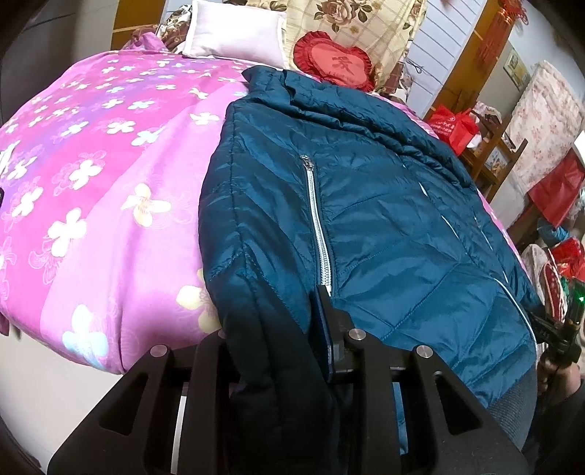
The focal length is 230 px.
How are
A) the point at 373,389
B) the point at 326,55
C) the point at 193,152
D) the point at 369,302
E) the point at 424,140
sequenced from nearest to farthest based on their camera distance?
the point at 373,389 → the point at 369,302 → the point at 193,152 → the point at 424,140 → the point at 326,55

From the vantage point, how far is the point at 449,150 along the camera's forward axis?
0.39m

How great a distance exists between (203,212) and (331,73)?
111.6 cm

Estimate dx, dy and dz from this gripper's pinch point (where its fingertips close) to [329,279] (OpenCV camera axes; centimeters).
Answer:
(2.4, -1.0, 0.4)

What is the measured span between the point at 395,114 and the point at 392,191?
0.811ft

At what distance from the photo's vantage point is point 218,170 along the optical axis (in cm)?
15.0

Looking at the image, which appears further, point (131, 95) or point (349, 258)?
point (131, 95)

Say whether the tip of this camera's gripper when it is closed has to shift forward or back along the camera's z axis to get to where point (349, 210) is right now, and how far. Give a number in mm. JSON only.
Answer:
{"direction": "forward", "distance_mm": 56}

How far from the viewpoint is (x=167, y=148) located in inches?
7.35

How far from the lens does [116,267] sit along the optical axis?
10.5 cm

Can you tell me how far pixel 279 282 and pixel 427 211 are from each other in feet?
0.65

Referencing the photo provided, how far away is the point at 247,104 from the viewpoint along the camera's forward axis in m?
0.24

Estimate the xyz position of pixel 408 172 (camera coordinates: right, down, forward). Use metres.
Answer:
(0.167, -0.096, 0.280)

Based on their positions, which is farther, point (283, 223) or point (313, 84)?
point (313, 84)

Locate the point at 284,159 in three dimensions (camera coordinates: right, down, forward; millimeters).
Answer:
(-6, -75, 200)

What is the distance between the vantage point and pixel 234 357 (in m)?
0.07

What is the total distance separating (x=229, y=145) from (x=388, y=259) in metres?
0.16

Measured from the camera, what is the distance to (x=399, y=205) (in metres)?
0.21

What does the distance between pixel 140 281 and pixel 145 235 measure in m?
0.03

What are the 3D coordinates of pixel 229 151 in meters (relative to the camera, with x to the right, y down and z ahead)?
(-0.050, -0.072, 0.170)

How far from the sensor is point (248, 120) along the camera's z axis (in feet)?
0.72

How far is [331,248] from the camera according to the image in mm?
154

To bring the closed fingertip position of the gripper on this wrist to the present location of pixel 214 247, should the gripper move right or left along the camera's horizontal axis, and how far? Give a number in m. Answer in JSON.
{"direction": "left", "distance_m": 0.037}

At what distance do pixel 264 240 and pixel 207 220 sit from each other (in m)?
0.04

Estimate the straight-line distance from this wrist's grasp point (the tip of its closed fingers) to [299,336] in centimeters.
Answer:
4.9

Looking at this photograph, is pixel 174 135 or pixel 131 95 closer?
pixel 174 135

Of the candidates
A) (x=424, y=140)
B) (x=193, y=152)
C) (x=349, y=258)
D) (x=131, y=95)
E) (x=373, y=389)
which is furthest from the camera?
(x=424, y=140)
